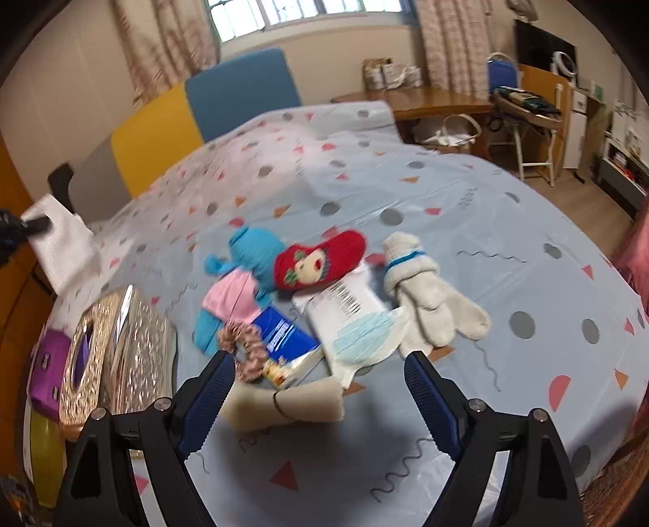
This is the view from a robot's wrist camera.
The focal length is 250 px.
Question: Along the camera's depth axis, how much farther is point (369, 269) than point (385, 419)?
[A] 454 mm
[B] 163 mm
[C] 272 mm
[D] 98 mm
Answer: D

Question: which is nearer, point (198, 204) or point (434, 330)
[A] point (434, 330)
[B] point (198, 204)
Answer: A

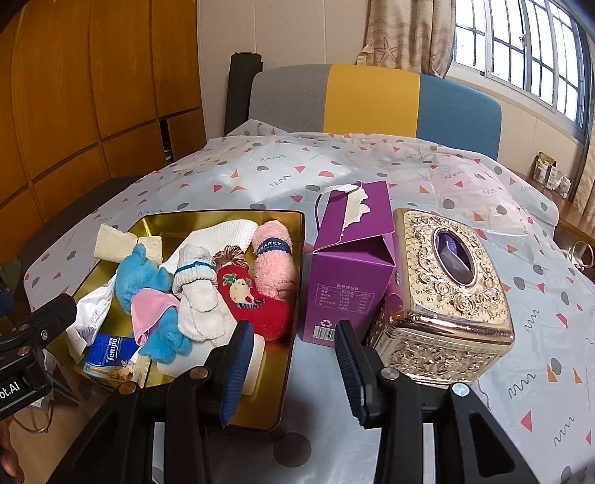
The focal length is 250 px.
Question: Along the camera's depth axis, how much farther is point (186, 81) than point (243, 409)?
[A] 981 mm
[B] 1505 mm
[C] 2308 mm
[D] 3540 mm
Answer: A

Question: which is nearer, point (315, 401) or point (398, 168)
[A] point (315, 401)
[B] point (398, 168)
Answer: A

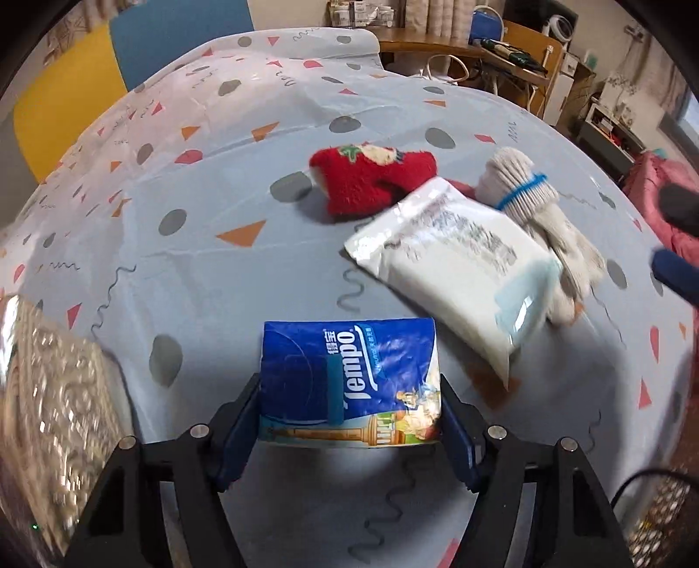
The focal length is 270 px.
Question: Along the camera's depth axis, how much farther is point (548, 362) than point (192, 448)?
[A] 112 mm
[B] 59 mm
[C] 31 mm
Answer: B

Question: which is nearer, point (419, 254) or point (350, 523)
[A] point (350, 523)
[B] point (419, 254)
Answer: A

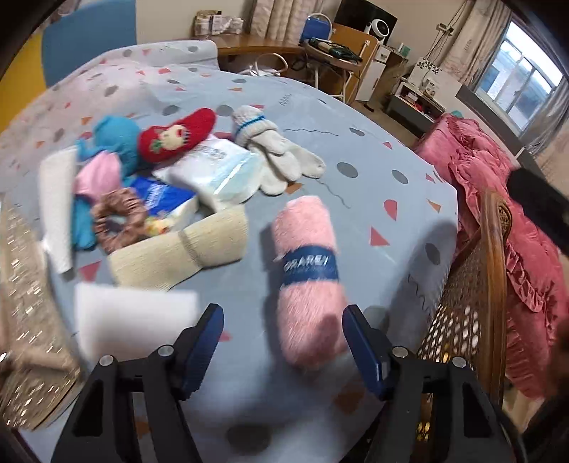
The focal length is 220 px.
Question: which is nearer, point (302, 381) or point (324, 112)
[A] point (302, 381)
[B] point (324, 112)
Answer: A

